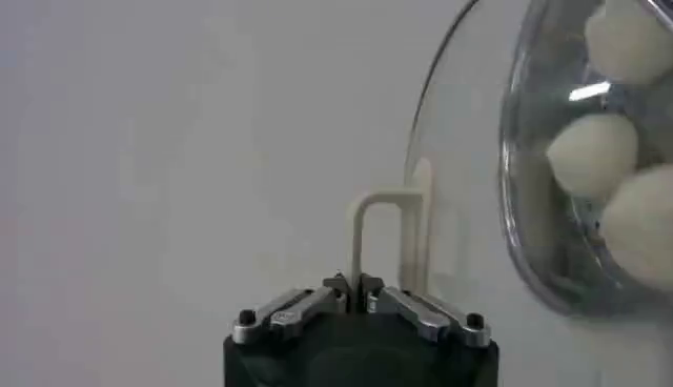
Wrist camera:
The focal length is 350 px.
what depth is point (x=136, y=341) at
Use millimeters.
580 mm.
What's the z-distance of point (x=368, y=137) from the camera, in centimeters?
52.4 cm.
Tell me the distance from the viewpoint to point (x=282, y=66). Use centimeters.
53.5 cm.
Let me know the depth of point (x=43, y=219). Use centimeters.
60.7 cm.
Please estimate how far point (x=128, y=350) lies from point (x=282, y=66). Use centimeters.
53.5 cm.
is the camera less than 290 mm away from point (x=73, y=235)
No.
